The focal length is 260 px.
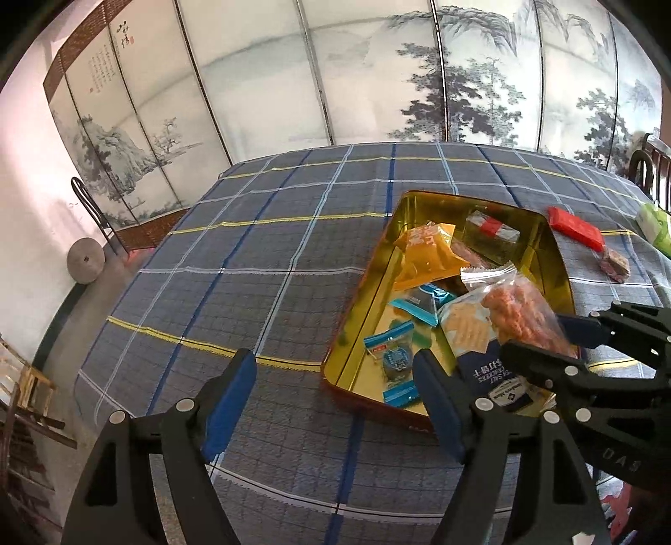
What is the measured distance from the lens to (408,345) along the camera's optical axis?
191 mm

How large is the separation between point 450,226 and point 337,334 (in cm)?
15.6

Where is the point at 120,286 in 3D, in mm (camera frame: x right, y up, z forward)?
(-1781, -10, 1609)

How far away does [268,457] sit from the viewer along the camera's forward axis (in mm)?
162

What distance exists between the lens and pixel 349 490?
0.137m

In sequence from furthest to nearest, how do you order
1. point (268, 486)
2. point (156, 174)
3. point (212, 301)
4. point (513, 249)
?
point (156, 174) → point (212, 301) → point (513, 249) → point (268, 486)

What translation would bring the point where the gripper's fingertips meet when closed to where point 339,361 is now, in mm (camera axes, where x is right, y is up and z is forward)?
(3, -21, 53)

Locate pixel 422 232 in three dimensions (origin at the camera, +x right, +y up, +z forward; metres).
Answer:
(0.081, 0.049, 0.226)

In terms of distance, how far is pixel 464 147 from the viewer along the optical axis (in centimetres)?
48.8

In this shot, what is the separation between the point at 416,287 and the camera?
0.216 metres

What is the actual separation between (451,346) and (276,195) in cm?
39.2

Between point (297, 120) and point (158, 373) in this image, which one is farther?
point (297, 120)

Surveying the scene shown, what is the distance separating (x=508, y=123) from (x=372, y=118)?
0.606 m

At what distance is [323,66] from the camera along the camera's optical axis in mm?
751

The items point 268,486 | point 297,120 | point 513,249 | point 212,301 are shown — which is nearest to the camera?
point 268,486

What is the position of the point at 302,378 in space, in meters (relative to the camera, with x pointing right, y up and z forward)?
(-0.027, -0.078, 0.205)

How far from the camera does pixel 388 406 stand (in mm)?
132

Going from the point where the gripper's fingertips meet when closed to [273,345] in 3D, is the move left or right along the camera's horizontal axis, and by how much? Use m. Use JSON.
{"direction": "left", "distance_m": 0.057}

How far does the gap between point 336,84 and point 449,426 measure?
1127mm

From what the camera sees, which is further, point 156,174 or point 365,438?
point 156,174

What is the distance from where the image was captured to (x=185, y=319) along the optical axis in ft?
0.906

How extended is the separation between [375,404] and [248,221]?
35.6cm

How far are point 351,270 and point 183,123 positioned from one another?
4.225 feet

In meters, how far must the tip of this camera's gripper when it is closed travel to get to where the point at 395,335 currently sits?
0.086

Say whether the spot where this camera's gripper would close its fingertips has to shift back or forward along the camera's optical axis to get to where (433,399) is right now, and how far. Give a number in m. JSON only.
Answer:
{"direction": "back", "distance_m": 0.050}

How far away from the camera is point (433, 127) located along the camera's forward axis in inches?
33.66

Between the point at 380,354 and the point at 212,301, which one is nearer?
the point at 380,354
